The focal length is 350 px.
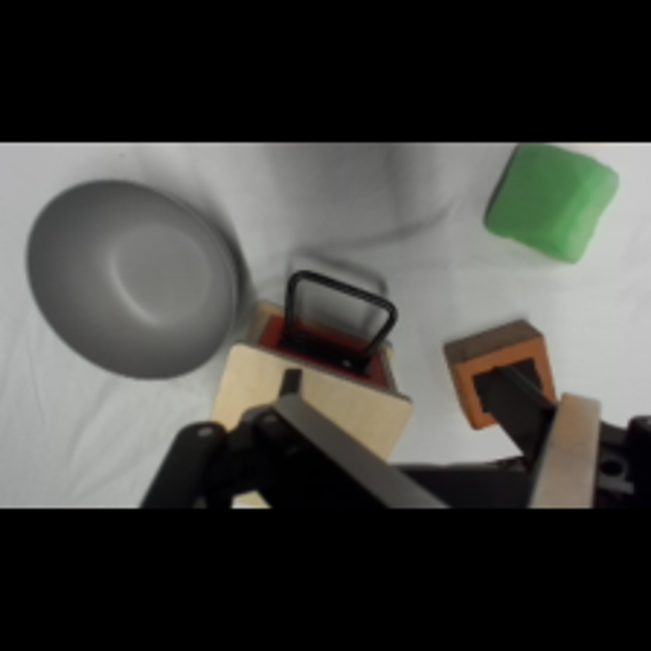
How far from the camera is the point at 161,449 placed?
438mm

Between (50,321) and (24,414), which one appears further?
(24,414)

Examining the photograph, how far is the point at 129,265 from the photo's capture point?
35.1 cm

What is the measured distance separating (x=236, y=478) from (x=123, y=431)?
404 mm

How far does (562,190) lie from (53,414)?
0.577 meters

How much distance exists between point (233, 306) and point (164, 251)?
0.106 metres

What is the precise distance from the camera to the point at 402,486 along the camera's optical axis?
7.5 centimetres

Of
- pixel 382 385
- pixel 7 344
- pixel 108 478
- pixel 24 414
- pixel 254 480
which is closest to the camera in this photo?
pixel 254 480

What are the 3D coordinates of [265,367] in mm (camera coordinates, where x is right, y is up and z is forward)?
(-47, -29, 273)

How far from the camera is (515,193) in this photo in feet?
0.995

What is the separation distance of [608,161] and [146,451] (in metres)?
0.581

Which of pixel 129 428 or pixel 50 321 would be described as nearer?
pixel 50 321

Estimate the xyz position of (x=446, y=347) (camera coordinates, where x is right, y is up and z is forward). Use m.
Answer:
(0.129, -0.019, 0.380)

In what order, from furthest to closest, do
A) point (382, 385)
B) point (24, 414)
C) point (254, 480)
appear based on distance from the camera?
1. point (24, 414)
2. point (382, 385)
3. point (254, 480)

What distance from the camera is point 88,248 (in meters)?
0.330

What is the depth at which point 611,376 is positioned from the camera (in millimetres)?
394

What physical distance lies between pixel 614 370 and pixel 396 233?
29.3 centimetres

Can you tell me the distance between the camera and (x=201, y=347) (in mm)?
348

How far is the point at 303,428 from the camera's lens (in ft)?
0.317

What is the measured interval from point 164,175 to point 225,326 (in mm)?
149

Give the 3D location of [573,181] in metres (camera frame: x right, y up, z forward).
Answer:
(0.196, 0.118, 0.279)

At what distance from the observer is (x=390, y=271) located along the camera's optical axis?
0.354 metres

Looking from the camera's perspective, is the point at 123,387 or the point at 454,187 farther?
the point at 123,387
